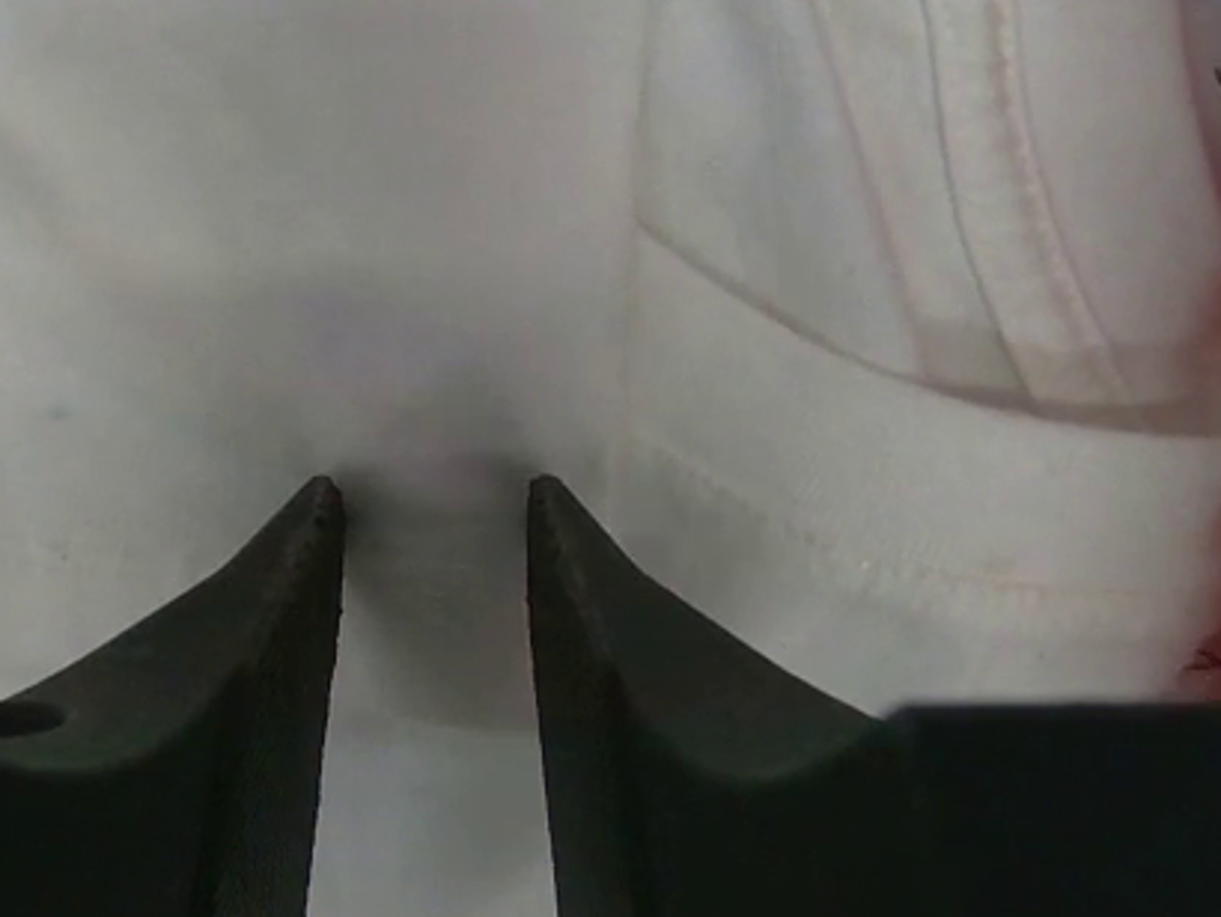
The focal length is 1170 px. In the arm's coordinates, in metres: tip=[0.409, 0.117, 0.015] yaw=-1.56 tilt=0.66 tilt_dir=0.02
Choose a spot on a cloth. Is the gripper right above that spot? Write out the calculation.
Cloth: at (75, 66)
Where the gripper would land: (434, 494)
Offset right in the image ≈ -0.043 m
Offset up in the image ≈ 0.054 m
Image right, in the arm's axes = (cos(yaw), sin(yaw)) = (cos(-1.56), sin(-1.56)) = (0.011, -1.000)
Image up, in the arm's axes = (-sin(yaw), cos(yaw)) = (1.000, 0.011)
Move = offset right × image right + offset up × image up = -0.043 × (0.011, -1.000) + 0.054 × (1.000, 0.011) = (0.054, 0.044) m
New position = tip + move = (0.409, 0.117) + (0.054, 0.044) = (0.463, 0.161) m
Distance to move = √(0.054² + 0.044²) = 0.070 m
Lined up (within 0.02 m)? 0.070 ≥ 0.02, so no
